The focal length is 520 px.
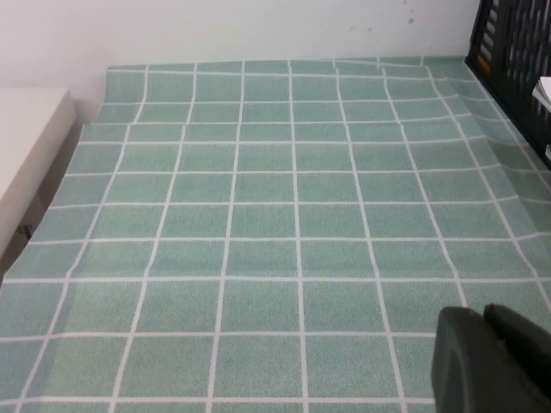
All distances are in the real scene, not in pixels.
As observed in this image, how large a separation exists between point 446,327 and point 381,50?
51.7cm

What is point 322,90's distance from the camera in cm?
53.5

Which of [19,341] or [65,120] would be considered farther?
[65,120]

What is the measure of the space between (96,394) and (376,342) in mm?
154

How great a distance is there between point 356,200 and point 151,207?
0.155 metres

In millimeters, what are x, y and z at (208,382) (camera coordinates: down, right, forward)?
(91, -37, 281)

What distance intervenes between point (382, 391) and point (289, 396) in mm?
49

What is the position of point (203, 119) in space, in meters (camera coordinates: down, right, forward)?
(-0.088, -0.070, 0.496)

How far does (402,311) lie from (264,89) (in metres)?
0.303

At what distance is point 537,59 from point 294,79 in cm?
22.9

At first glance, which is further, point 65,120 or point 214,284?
point 65,120

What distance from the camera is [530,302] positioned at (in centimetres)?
31.7

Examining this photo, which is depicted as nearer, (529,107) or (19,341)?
(19,341)

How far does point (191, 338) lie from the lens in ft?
0.994

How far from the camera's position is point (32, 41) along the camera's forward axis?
537mm

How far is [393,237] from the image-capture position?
1.194 ft

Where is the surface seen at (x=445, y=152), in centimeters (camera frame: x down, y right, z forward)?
(-5.0, 14.1, 44.3)

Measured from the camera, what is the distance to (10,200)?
15.94 inches

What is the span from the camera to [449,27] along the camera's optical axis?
56.6 cm

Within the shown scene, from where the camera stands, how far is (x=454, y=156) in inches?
17.26

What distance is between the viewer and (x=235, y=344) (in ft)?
0.981
